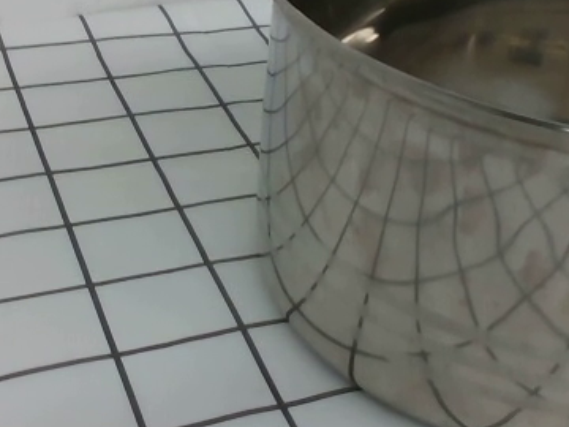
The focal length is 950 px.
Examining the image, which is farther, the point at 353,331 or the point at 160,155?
the point at 160,155

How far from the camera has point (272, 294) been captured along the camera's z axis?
0.350m

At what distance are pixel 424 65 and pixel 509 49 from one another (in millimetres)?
40

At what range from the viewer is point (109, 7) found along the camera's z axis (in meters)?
0.529

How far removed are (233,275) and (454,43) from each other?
15.0 centimetres

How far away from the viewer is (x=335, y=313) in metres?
0.305

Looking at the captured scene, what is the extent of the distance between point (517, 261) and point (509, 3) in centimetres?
20.3

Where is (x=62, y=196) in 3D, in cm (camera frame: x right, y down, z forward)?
(-9.1, -0.7, 38.9)

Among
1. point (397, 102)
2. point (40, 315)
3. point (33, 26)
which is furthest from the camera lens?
point (33, 26)

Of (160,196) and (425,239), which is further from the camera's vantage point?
(160,196)

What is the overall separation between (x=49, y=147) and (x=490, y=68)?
0.651ft

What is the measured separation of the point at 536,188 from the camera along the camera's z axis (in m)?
0.238

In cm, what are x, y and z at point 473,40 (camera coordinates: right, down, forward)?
(8.3, -7.6, 42.9)

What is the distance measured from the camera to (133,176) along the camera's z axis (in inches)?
16.04

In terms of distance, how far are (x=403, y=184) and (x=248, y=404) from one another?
97 mm

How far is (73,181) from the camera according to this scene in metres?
0.399

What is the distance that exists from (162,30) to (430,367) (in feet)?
0.969

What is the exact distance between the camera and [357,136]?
10.38 inches

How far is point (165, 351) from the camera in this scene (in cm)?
32.4

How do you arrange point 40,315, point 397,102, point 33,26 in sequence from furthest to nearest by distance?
point 33,26, point 40,315, point 397,102

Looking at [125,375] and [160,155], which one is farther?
[160,155]

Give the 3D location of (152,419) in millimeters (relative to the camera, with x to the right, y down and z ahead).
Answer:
(-42, 66, 299)

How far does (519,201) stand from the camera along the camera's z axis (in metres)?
0.242
